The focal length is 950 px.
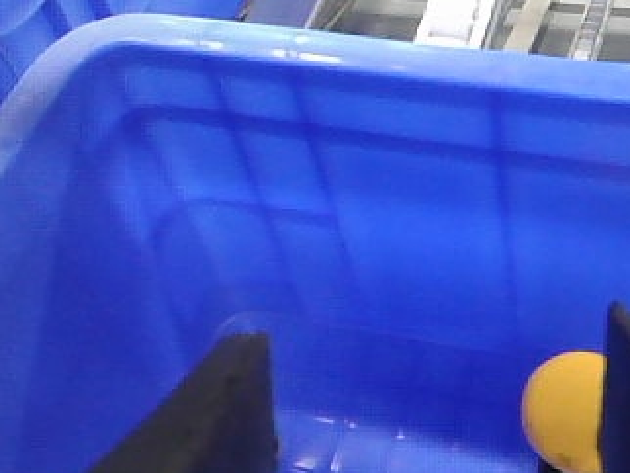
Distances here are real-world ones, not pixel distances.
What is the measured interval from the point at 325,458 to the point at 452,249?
99 millimetres

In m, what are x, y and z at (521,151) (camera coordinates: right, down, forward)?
(0.061, -0.025, 0.280)

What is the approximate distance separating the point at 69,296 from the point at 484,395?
0.524ft

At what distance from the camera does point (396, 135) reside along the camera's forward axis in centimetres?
29.4

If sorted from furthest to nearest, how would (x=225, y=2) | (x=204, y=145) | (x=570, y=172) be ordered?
(x=225, y=2)
(x=204, y=145)
(x=570, y=172)

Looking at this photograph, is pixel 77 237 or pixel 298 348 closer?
pixel 77 237

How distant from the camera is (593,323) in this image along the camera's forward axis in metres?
0.343

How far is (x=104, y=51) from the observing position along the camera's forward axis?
30.4 centimetres

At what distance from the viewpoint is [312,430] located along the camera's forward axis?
0.383m

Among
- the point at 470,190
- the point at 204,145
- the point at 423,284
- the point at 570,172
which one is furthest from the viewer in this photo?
the point at 423,284

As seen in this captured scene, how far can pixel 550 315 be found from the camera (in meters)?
0.347

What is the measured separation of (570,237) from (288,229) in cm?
10.6

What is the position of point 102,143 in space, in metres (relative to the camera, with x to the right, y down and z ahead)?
(-0.068, -0.030, 0.320)

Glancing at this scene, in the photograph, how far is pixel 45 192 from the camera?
0.300 metres

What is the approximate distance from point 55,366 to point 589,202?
6.88 inches

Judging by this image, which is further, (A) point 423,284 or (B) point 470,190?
(A) point 423,284

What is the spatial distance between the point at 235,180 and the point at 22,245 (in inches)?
3.05

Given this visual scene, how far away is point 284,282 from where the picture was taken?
0.389 m

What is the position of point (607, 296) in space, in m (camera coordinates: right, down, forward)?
(0.101, 0.021, 0.325)

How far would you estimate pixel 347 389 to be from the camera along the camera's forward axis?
39.0 centimetres

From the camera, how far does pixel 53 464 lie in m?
0.328

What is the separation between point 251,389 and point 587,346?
0.893ft
